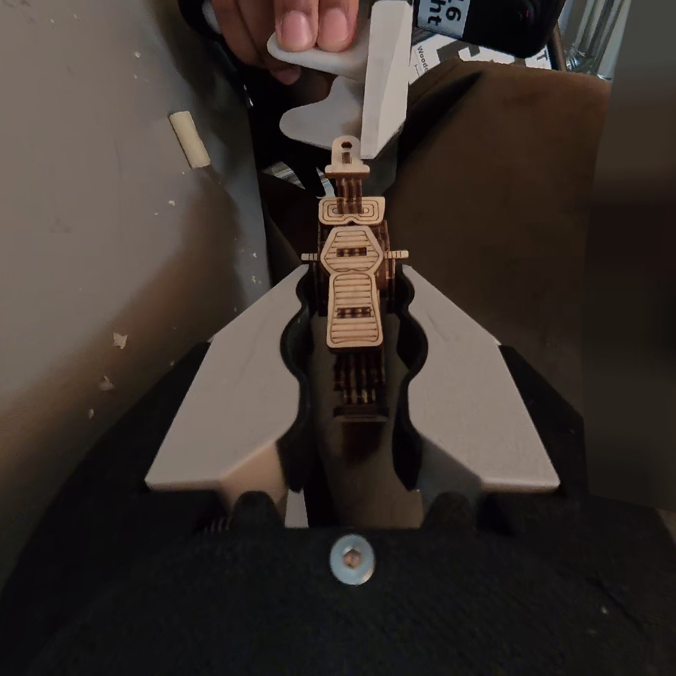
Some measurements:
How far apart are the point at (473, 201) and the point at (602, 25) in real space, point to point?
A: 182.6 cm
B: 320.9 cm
B
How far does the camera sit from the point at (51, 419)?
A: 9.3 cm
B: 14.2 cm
A
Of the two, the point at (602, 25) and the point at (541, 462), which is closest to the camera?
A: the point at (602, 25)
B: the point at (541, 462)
B
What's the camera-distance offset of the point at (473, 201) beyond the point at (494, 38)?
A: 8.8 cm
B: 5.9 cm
B
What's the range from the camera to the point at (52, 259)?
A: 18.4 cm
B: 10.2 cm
B
